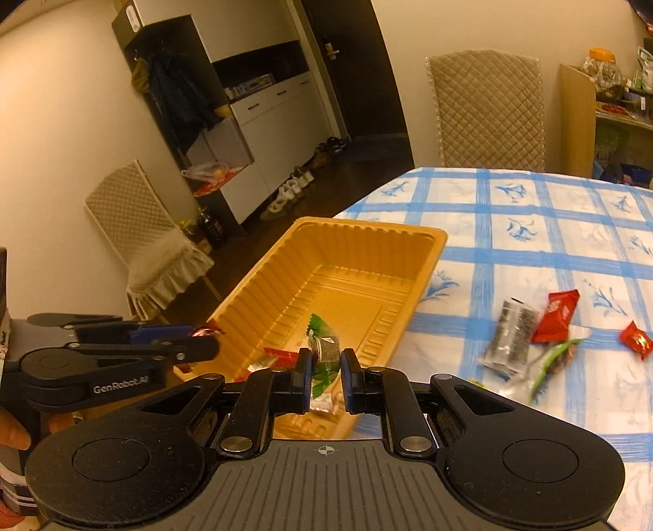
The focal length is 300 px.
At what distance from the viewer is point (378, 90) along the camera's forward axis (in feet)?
8.343

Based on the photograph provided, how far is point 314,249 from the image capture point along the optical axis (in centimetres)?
43.7

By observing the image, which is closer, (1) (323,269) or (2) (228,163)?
(1) (323,269)

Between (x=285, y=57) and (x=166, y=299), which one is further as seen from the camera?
(x=285, y=57)

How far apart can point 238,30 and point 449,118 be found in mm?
1922

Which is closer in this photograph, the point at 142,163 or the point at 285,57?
the point at 142,163

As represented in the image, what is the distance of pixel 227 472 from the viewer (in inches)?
1.86

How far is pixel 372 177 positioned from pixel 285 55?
153.9cm

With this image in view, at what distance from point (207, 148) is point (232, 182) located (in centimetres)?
43.3

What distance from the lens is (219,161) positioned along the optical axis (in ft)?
7.048

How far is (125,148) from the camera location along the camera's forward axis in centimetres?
154.4

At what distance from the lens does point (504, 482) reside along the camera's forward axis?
40 millimetres

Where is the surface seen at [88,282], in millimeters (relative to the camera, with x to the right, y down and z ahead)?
(-1473, 0, 1474)

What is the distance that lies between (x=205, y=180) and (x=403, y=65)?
1.584 meters

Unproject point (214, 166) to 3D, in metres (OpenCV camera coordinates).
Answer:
(-0.833, -0.864, 2.063)

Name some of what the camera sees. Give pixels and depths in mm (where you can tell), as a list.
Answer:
- small green-wrapped candy [325,349]: 129 mm
- silver packet [510,331]: 255 mm
- red packet [280,354]: 330 mm
- orange plastic tray [425,262]

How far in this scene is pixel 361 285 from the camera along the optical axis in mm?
395

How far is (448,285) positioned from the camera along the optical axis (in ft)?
1.147
